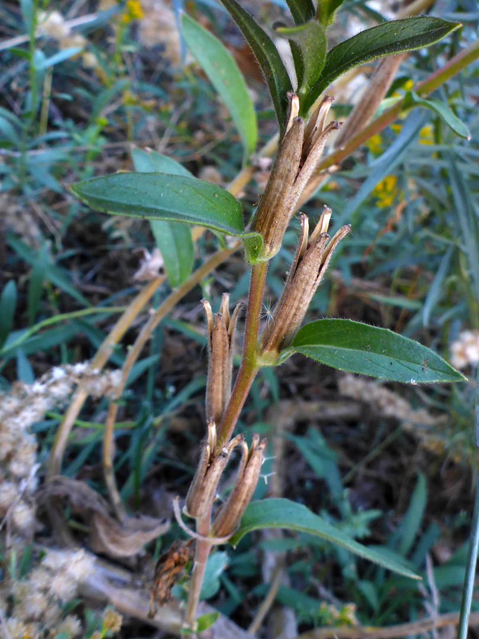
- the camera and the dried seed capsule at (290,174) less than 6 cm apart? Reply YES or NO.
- NO
